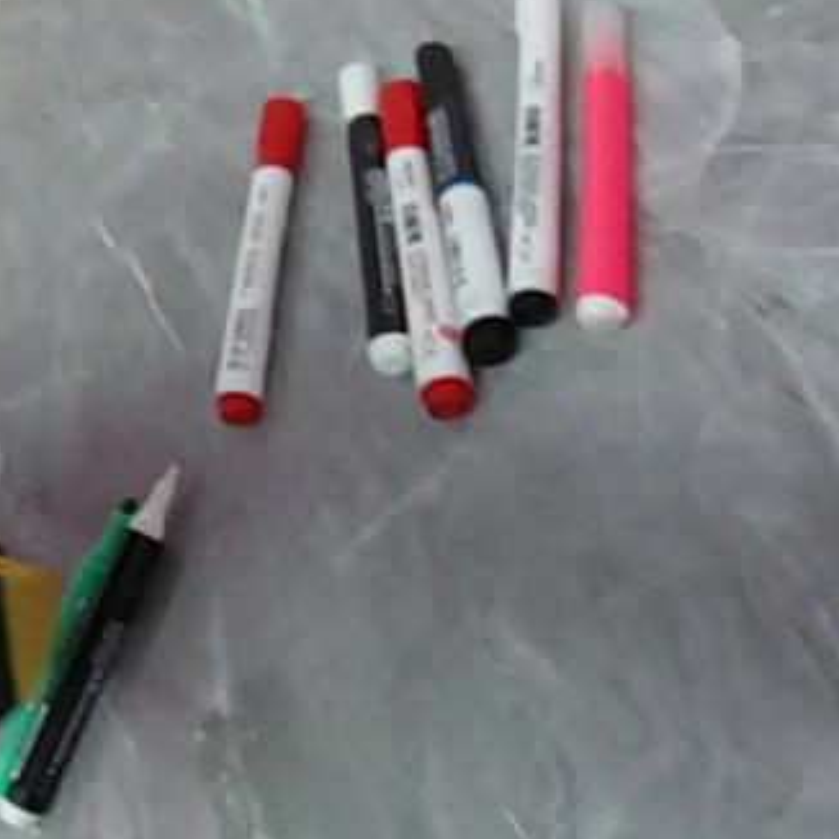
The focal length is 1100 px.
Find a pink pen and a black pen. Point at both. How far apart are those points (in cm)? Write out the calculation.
Pink pen: at (606, 299), depth: about 30.1 cm
Black pen: at (34, 788), depth: about 36.1 cm
Difference in the image plane: about 23.9 cm
Depth difference = 36.1 - 30.1 = 6.0 cm
Total distance = sqrt(difference in the image plane^2 + depth difference^2) = sqrt(23.9^2 + 6.0^2) = 24.6 cm
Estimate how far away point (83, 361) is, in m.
0.449
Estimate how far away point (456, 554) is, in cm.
31.4
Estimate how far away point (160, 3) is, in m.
0.540
